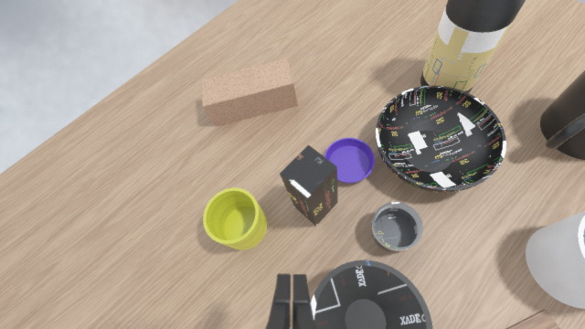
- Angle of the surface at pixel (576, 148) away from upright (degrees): 2
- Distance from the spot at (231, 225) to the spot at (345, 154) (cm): 15.2
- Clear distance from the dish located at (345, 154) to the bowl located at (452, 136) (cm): 1.0
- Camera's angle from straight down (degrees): 27
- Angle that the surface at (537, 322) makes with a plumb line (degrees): 90
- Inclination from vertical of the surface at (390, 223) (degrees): 90
